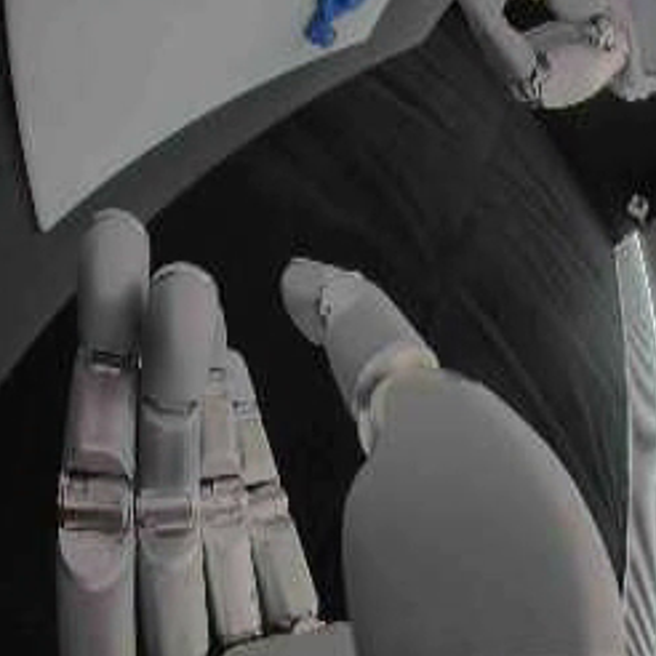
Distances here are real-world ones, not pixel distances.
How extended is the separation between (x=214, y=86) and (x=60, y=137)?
0.118 m

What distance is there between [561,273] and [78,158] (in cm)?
178.5

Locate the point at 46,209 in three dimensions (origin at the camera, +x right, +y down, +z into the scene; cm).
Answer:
(-13.9, -5.4, 14.6)

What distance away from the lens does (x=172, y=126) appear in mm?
211

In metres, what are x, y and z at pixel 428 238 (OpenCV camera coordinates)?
(0.302, -0.224, 1.074)

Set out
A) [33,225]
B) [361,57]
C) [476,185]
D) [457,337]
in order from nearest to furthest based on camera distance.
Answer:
[33,225], [361,57], [457,337], [476,185]

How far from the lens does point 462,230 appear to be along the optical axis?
1.174 metres

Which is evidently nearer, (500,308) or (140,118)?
(140,118)

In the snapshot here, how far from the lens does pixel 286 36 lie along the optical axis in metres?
0.253

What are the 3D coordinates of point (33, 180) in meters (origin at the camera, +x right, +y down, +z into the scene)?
(-0.132, -0.061, 0.129)

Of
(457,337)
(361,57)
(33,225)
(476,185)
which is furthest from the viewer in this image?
(476,185)

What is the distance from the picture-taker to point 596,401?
132.7 centimetres

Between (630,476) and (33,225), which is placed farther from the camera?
(630,476)

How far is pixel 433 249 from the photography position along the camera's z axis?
3.501 feet

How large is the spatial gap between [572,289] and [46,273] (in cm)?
183.4

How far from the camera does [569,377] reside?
125.4 cm

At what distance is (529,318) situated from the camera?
1.219 metres

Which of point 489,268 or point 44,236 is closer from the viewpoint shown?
point 44,236

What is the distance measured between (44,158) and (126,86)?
0.160 ft

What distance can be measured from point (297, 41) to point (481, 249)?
3.528ft

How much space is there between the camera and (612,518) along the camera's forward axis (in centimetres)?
115.9

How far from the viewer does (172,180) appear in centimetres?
26.9

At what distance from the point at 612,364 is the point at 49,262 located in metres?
2.074
